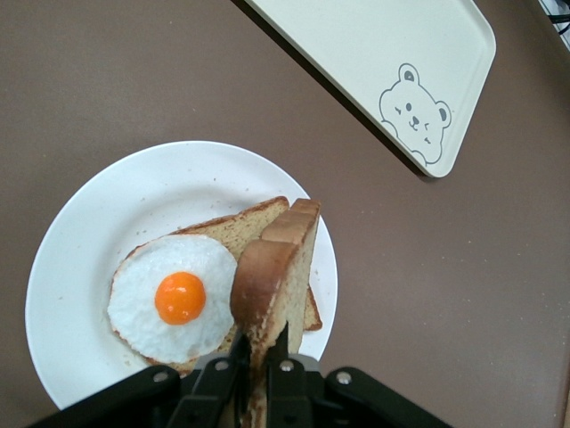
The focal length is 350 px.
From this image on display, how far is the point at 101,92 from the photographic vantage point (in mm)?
259

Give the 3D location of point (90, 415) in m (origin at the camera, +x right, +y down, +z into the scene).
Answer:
(-0.054, 0.054, 0.093)

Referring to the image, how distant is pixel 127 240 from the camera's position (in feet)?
0.821

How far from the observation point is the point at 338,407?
0.105m

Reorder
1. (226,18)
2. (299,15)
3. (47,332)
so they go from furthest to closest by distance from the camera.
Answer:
(299,15) → (226,18) → (47,332)

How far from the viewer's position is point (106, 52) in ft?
0.862

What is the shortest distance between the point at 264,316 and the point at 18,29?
0.266m

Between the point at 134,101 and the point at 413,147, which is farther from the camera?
the point at 413,147

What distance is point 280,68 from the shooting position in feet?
1.098

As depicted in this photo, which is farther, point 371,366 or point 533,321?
point 533,321

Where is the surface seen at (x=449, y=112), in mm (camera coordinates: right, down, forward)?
(212, -134, 448)

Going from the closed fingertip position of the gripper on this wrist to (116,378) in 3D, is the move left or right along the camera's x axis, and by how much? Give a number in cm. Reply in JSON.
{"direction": "left", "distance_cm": 10.7}

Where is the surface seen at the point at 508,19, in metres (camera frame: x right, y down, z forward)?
(0.349, -0.309, 0.538)

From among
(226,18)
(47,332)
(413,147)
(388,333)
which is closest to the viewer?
(47,332)

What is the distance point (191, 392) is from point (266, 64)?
0.982 feet

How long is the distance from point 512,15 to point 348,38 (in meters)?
0.358

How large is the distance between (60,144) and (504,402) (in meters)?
0.599

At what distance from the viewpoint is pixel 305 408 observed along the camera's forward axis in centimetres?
9.0

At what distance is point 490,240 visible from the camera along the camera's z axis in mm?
479

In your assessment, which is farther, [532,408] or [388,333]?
[532,408]

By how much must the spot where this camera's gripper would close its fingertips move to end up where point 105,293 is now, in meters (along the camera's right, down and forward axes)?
(-0.116, -0.005, 0.075)

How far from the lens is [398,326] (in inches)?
15.23

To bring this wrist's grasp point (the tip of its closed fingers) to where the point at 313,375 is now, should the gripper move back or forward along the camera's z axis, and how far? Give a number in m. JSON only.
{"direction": "back", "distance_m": 0.046}

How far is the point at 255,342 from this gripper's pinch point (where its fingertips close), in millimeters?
36

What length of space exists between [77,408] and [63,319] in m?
0.146

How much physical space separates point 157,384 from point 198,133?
22.6 cm

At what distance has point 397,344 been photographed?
0.385m
